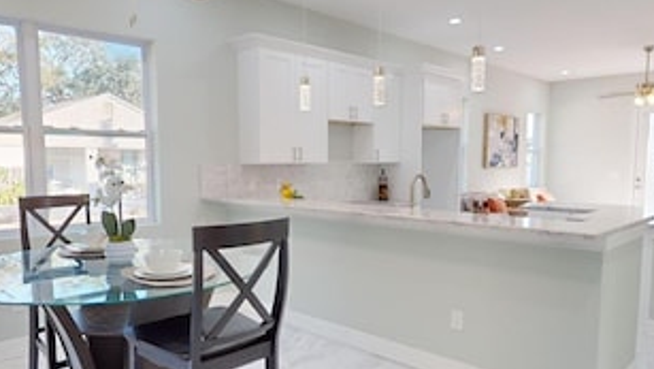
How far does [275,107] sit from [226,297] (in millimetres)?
1636

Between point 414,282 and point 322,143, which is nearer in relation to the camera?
point 414,282

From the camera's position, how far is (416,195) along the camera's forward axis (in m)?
6.08

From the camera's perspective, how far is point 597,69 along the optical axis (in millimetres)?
8300

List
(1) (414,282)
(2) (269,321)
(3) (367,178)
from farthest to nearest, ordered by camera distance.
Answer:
(3) (367,178), (1) (414,282), (2) (269,321)

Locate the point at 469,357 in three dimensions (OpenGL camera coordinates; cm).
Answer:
(81, -98, -298)

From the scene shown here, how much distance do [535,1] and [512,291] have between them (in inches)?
123

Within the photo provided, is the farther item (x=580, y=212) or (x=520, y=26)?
(x=520, y=26)

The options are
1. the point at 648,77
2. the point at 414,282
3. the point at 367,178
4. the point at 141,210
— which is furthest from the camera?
the point at 648,77

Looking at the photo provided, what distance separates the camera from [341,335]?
3.65 m

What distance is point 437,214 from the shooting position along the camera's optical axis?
3144mm

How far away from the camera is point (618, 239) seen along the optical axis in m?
2.63

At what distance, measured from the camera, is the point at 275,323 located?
1.90 meters

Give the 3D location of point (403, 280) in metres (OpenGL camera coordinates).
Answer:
(0.48, -0.60, -3.28)

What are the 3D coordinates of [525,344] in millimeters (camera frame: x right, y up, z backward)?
(1035, -838, -2754)

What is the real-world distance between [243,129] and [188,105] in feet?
1.68

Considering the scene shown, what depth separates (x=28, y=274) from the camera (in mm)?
2115

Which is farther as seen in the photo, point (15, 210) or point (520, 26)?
point (520, 26)

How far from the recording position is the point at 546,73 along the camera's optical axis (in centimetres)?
870

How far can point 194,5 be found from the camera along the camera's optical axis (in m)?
4.28

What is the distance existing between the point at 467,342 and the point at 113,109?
2.89 m

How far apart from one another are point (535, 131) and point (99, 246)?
27.9 ft

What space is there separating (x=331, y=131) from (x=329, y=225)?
209 cm
